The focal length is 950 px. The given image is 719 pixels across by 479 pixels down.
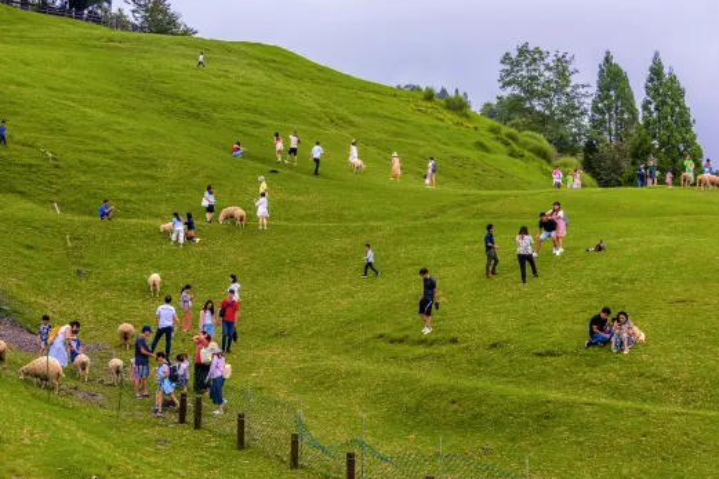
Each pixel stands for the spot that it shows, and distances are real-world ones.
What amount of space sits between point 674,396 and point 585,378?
3453 mm

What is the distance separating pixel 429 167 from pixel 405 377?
42956 millimetres

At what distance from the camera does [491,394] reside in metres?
34.6

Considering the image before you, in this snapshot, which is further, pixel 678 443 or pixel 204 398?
pixel 204 398

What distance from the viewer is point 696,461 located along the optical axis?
28.1 meters

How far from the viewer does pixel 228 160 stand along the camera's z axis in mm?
77404

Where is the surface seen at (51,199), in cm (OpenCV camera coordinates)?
(-2077, -270, 6367)

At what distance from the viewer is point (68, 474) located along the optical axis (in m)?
23.7

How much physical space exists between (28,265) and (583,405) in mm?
33058

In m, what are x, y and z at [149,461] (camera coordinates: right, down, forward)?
(-6.05, 6.40, 27.26)

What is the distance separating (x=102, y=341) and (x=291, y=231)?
20001 mm

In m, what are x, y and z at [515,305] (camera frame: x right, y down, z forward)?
(7.16, 3.04, 43.58)

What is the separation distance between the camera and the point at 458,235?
59487 millimetres

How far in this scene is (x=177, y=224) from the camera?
5768 cm

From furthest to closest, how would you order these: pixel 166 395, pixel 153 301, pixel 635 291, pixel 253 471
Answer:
pixel 153 301 > pixel 635 291 > pixel 166 395 > pixel 253 471

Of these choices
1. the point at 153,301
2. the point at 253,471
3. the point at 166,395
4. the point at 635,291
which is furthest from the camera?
the point at 153,301

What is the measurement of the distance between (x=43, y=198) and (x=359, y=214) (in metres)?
21.5

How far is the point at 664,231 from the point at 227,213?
90.3 ft

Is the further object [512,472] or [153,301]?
[153,301]

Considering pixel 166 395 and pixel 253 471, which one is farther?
pixel 166 395

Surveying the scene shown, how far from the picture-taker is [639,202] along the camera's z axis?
6536cm

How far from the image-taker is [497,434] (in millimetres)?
32408

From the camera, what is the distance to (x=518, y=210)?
65256 mm
